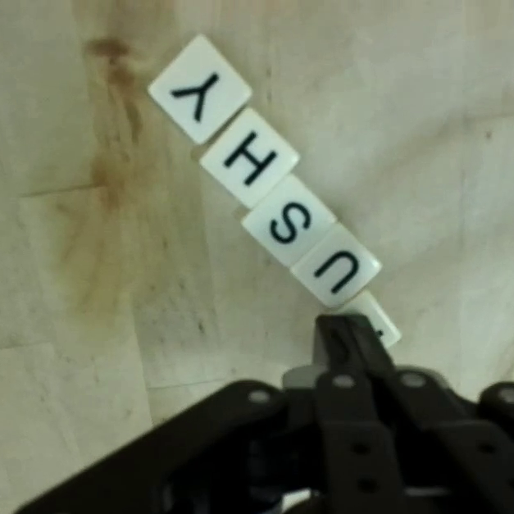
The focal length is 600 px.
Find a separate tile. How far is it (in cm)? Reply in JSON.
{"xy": [289, 220], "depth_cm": 15.7}
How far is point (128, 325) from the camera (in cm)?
16.9
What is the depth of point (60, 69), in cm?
14.5
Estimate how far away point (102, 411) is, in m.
0.179
